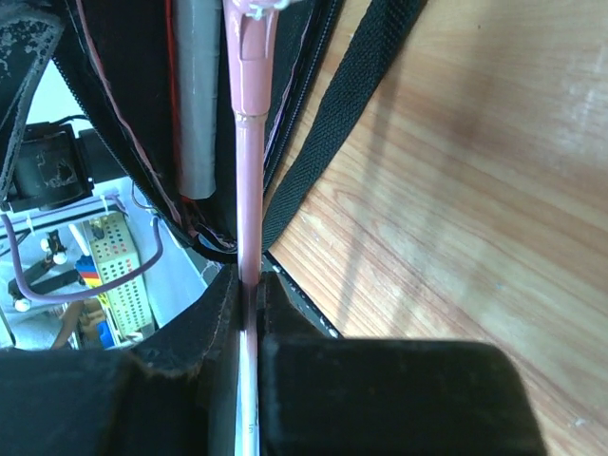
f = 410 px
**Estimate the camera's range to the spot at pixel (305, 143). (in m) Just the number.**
0.183

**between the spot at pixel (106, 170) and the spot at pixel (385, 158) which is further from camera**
spot at pixel (106, 170)

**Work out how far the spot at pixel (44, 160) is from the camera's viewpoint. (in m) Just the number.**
0.385

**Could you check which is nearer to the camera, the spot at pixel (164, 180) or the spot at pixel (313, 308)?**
spot at pixel (164, 180)

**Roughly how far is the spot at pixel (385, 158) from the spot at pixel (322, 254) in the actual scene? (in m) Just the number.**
0.070

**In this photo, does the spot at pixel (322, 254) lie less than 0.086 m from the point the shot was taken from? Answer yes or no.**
no

